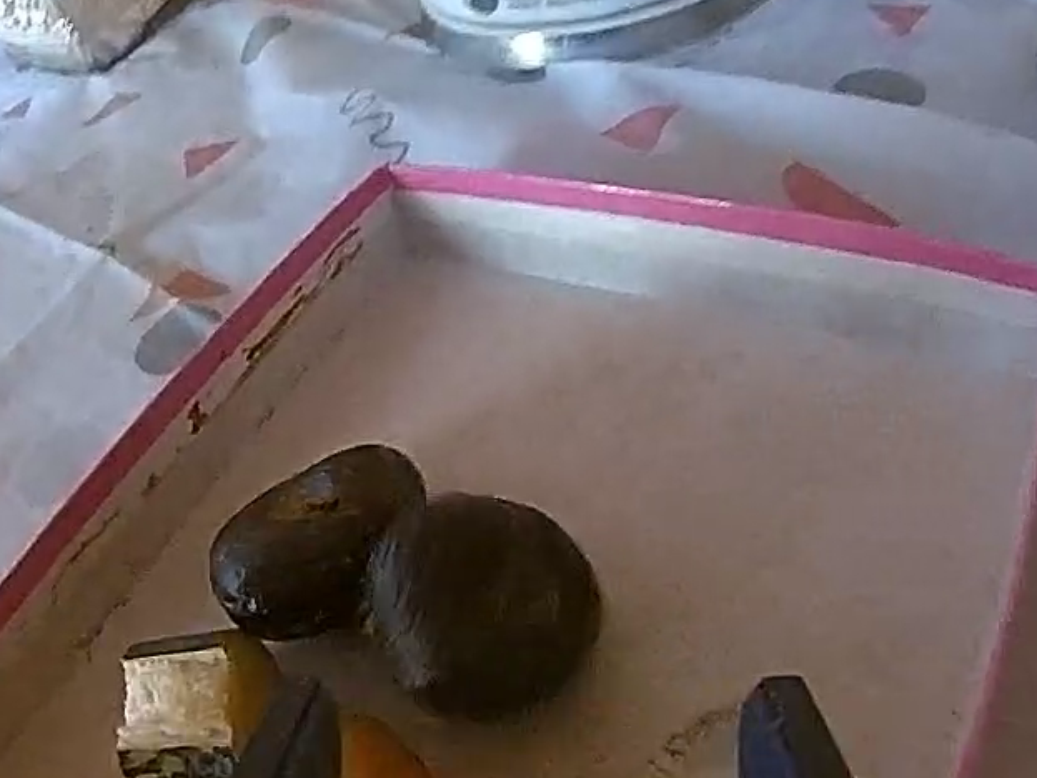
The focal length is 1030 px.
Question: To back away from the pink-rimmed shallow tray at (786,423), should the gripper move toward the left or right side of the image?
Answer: left

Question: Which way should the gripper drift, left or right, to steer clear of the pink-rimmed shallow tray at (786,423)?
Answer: left

